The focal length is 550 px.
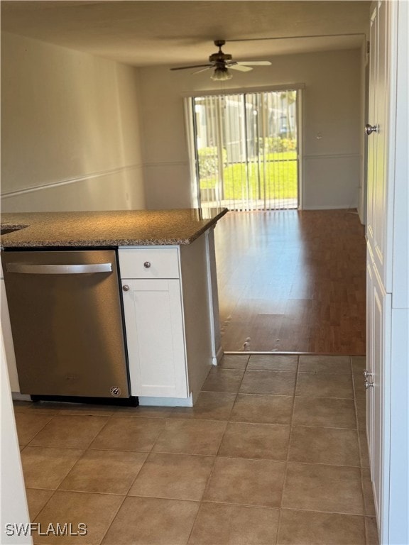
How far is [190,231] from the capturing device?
8.61 feet

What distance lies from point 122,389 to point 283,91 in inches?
289

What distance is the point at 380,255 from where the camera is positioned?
5.37 ft

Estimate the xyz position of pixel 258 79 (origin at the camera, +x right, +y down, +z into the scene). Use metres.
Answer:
(0.87, -3.15, 8.95)

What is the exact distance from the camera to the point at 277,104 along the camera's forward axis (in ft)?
29.7

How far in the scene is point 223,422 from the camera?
103 inches

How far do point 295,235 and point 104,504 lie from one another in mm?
5511

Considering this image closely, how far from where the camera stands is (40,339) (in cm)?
279

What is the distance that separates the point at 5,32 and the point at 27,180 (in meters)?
1.43

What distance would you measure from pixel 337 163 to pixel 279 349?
20.6 ft

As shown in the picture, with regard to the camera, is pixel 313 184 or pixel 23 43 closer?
pixel 23 43

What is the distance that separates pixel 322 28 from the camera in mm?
6434

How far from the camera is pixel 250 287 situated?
491 cm

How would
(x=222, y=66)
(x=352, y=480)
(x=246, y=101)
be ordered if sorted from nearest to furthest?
(x=352, y=480) < (x=222, y=66) < (x=246, y=101)

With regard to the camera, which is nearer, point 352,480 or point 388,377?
point 388,377

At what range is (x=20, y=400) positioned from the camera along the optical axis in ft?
9.78

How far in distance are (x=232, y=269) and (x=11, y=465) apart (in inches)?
171

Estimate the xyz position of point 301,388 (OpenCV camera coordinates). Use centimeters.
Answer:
(51, 62, 291)

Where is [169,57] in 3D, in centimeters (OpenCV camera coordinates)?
(-52, -320, 815)

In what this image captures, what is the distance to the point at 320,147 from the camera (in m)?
9.03

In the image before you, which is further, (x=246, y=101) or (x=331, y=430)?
(x=246, y=101)

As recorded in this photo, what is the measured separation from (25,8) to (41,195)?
78.6 inches

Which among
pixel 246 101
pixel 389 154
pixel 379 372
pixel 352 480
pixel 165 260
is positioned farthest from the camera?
pixel 246 101
